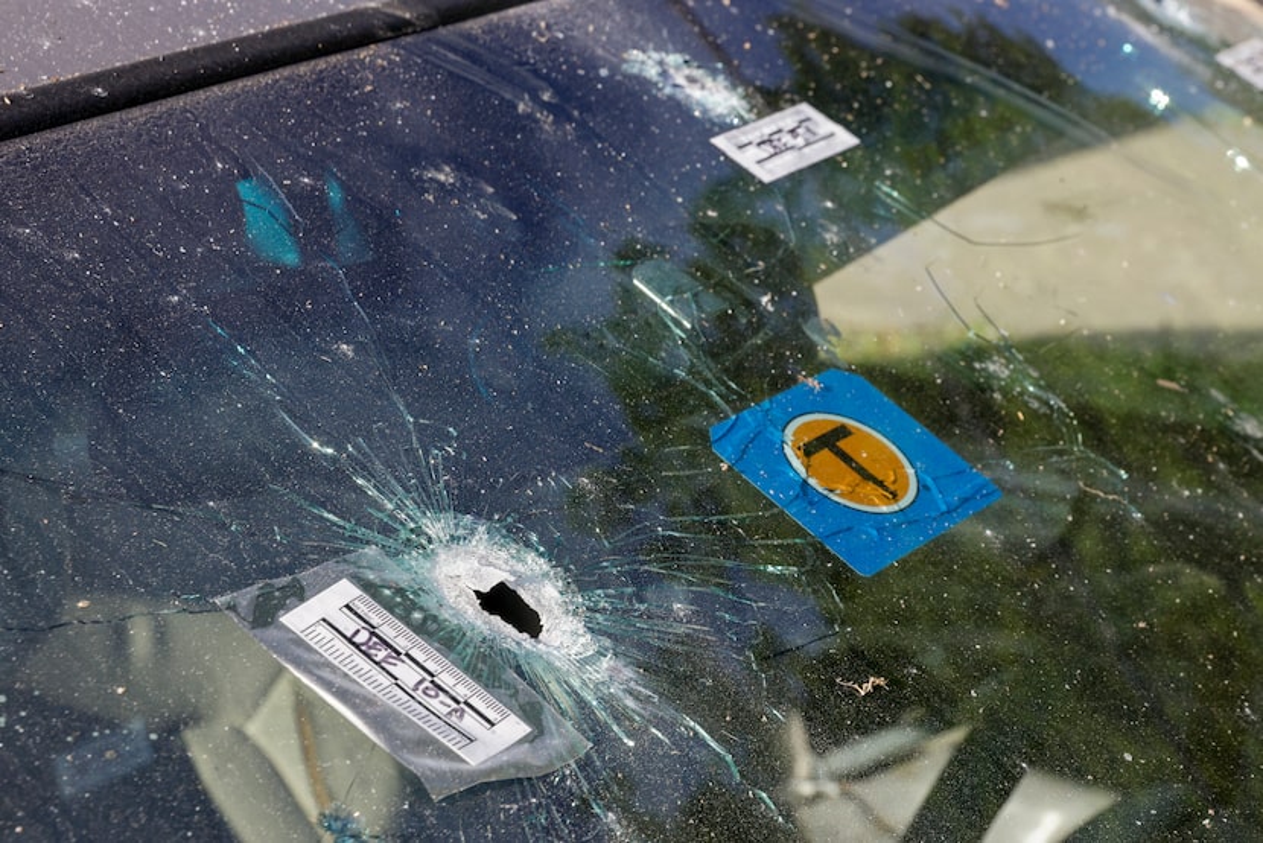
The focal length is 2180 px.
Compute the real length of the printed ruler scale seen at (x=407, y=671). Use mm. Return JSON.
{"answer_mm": 52}

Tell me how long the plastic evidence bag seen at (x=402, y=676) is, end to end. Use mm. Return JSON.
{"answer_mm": 73}

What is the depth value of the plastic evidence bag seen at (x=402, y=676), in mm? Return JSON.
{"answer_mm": 456}

